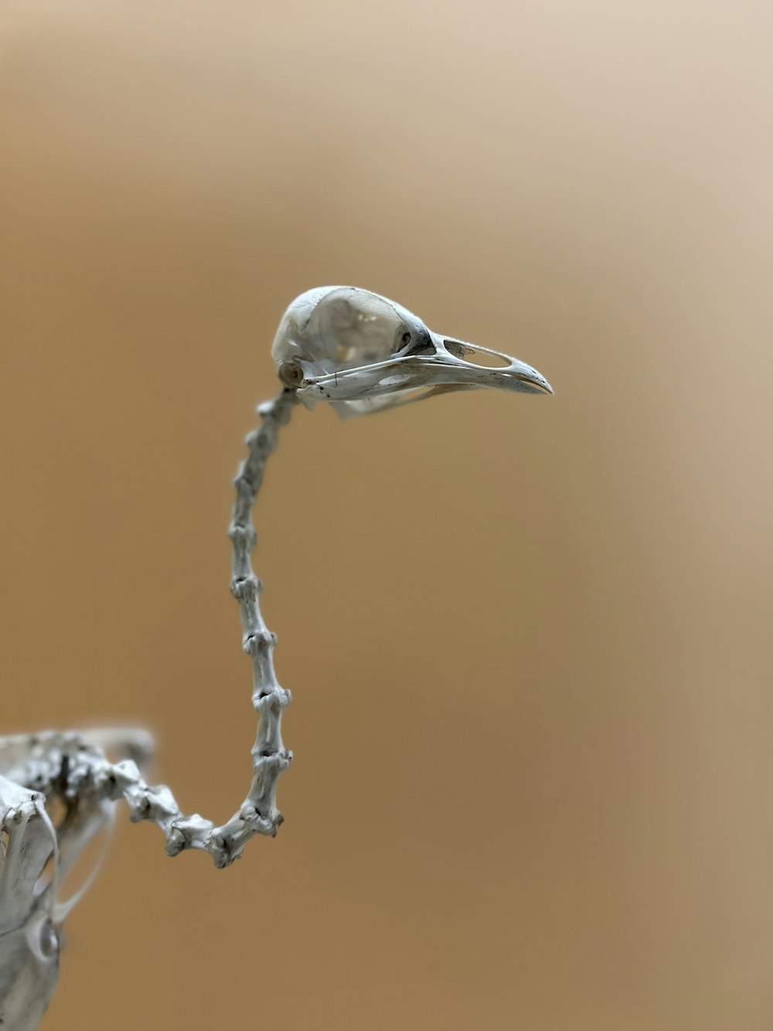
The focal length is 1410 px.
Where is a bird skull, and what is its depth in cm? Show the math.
Position in the image: (380, 355)
Edges: (275, 338), (549, 386)
Span in the image = √((549 − 275)² + (386 − 338)²) = 278 px
Actual span ≈ 6.9 cm
Depth = focal length × actual span / span in the image = 1410 × 6.9 / 278 = 35.0 cm
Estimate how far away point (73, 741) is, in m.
0.409
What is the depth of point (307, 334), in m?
0.352
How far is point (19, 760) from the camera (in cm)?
40.0
